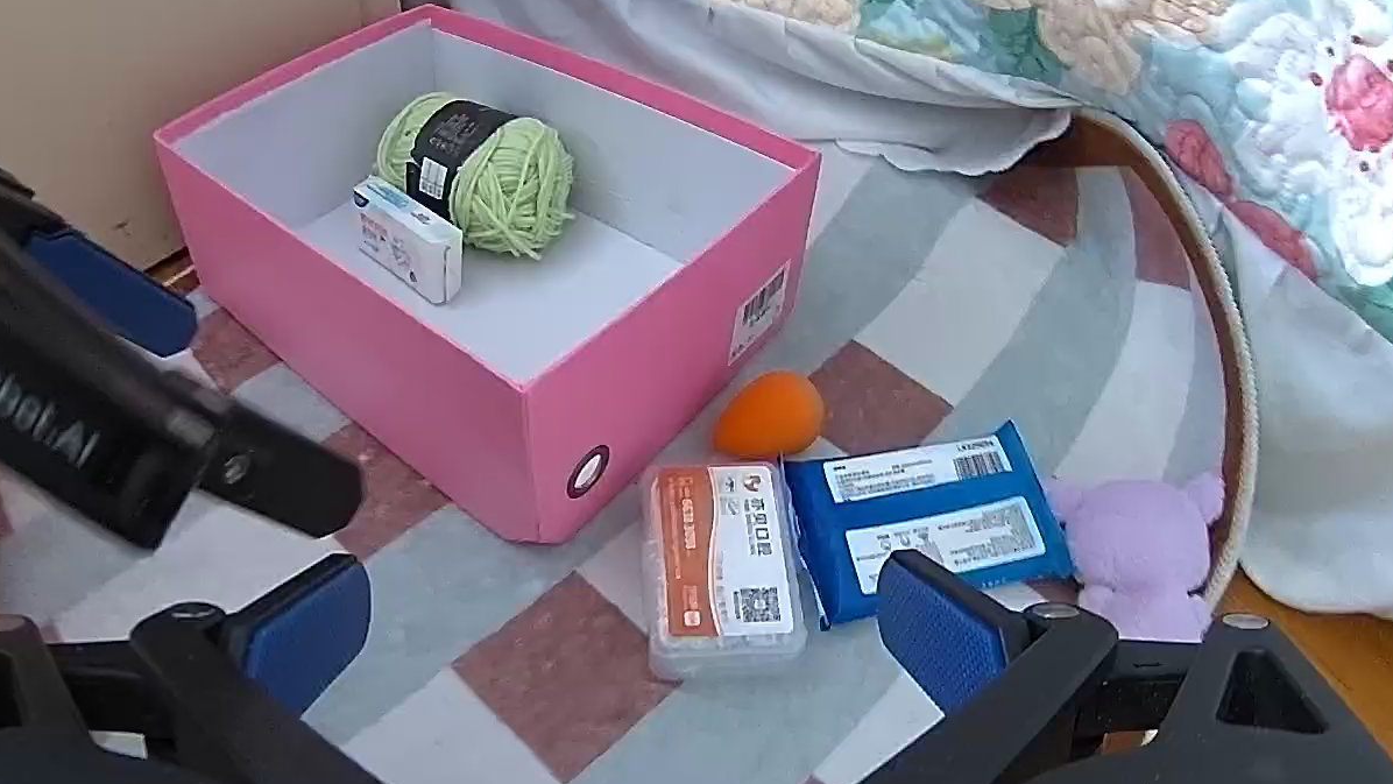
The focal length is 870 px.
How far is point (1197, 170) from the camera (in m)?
0.347
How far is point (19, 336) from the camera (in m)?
0.095
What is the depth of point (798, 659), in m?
0.337
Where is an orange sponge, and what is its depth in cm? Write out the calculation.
Location: (773, 419)
Edges: (716, 427), (824, 404)
Size in pixels = √((824 - 716)² + (427 - 404)²) = 110 px
Real size ≈ 5.1 cm
Depth = focal length × real size / size in pixels = 870 × 5.1 / 110 = 40.3 cm
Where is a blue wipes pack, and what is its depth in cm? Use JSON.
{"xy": [967, 503], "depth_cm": 36.5}
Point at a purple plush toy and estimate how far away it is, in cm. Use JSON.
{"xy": [1136, 535], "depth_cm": 33.3}
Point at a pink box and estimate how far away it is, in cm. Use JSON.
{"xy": [534, 393], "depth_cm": 28.7}
